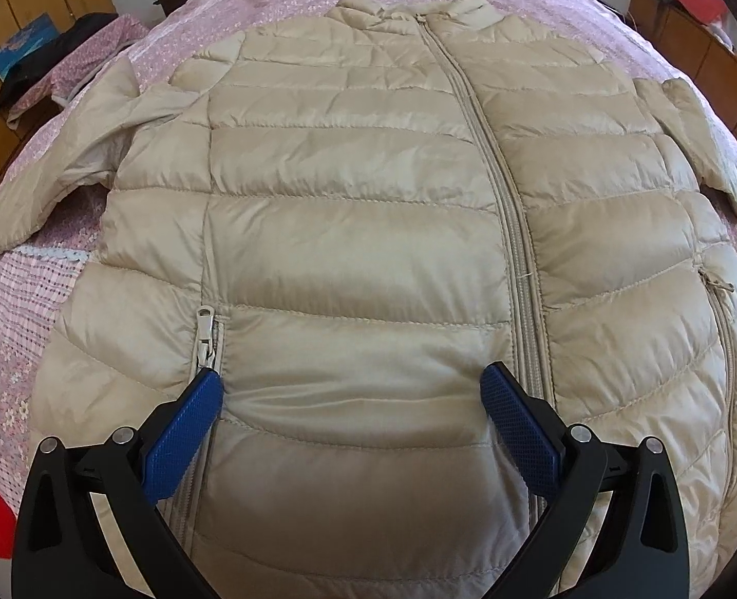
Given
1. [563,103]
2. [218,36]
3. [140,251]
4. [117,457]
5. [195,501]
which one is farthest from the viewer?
[218,36]

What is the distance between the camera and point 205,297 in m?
0.109

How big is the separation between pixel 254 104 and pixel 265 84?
1.23 inches

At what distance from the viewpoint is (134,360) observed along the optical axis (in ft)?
0.319

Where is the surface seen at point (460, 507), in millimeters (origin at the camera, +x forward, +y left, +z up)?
(81, -30, -66)

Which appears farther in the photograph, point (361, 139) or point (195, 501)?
point (361, 139)

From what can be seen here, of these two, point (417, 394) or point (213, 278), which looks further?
point (213, 278)

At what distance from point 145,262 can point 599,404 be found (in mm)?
190

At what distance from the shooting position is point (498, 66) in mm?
172

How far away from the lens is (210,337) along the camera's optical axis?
0.335ft

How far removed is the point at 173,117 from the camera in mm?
146

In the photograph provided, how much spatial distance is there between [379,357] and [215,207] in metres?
0.097

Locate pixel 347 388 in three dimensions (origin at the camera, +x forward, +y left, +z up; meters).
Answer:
(0.091, 0.006, -0.026)

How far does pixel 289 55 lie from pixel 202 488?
0.288m

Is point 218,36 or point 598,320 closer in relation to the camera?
point 598,320

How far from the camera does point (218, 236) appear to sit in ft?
0.390

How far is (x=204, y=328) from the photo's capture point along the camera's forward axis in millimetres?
104

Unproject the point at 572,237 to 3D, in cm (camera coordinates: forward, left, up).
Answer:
(10.8, -8.5, 2.5)

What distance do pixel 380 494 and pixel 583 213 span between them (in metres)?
0.137

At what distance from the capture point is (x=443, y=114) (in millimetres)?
149

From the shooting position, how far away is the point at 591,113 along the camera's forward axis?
0.462ft

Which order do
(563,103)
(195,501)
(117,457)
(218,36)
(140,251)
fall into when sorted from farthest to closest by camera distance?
(218,36) → (563,103) → (140,251) → (195,501) → (117,457)

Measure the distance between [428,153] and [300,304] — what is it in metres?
0.088
